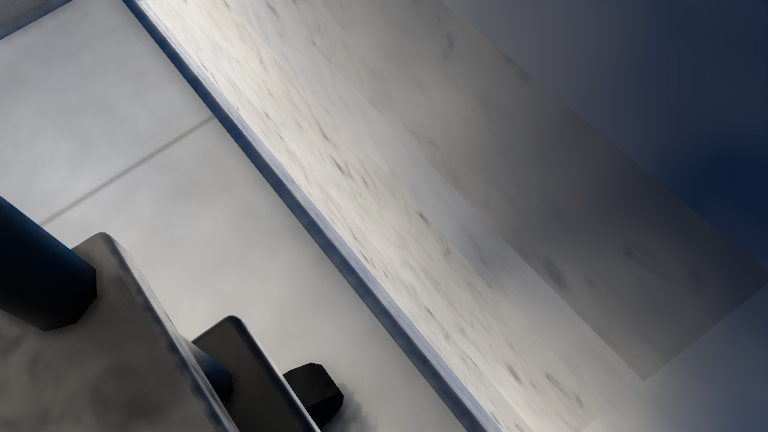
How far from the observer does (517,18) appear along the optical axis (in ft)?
0.549

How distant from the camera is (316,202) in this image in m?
0.662

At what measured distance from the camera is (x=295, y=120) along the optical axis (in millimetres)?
495

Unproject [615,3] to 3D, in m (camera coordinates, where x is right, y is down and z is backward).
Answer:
(0.051, -0.046, -0.135)

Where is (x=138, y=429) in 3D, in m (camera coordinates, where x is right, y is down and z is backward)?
(-0.098, 0.085, -0.245)

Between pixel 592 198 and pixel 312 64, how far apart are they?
21.6 centimetres

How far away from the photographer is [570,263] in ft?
0.759

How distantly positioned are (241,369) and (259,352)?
18 millimetres

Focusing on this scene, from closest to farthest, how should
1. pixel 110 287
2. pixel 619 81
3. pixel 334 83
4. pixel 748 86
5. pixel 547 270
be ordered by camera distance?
pixel 748 86, pixel 619 81, pixel 547 270, pixel 110 287, pixel 334 83

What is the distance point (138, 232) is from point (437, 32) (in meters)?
0.671

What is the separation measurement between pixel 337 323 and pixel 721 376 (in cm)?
54.6

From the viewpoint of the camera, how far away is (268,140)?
68.3 centimetres

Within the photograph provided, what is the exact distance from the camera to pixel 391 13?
0.231 m

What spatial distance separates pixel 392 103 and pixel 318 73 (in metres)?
0.089

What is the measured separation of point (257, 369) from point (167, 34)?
0.607 meters

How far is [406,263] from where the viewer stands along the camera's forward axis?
47.0 cm

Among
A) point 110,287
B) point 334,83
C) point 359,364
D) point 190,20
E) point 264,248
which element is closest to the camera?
point 110,287

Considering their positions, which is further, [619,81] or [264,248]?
[264,248]

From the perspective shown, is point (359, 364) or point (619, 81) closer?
point (619, 81)

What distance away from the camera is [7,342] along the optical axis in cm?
26.7

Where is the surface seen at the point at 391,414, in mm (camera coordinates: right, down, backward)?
(8, 211, -655)

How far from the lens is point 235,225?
2.556ft

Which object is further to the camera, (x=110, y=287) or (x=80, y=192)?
(x=80, y=192)
